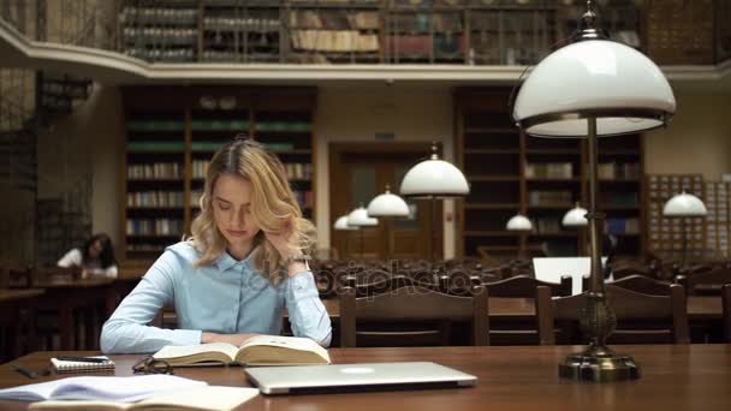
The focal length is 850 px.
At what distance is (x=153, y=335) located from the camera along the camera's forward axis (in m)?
2.02

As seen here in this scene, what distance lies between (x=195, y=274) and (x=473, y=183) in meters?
10.1

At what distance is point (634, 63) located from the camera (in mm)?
1526

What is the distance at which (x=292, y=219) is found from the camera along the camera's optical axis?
7.26 feet

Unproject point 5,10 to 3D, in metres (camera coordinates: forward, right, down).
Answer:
(9.48, -4.02, -2.18)

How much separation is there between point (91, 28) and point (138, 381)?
10.2 metres

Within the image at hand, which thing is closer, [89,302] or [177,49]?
[89,302]

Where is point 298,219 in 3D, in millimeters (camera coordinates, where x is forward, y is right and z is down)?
(2238, -176, 36)

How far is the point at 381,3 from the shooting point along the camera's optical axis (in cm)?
1165

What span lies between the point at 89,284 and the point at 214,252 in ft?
15.4

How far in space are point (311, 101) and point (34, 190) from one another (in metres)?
3.78

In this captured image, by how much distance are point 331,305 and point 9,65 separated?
7.41 meters

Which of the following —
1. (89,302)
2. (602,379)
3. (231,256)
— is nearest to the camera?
(602,379)

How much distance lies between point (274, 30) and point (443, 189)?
717 centimetres

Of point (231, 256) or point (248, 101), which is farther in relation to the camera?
point (248, 101)

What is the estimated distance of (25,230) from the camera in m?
10.7

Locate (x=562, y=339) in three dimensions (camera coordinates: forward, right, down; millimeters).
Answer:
(2986, 691, 471)

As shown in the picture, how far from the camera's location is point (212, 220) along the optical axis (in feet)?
7.52

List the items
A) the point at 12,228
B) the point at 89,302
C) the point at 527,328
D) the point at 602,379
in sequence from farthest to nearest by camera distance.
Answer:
the point at 12,228 → the point at 89,302 → the point at 527,328 → the point at 602,379

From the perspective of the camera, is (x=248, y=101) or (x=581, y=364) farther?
(x=248, y=101)

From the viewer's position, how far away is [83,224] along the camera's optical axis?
1121 cm

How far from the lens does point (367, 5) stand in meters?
11.6

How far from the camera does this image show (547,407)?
4.12ft
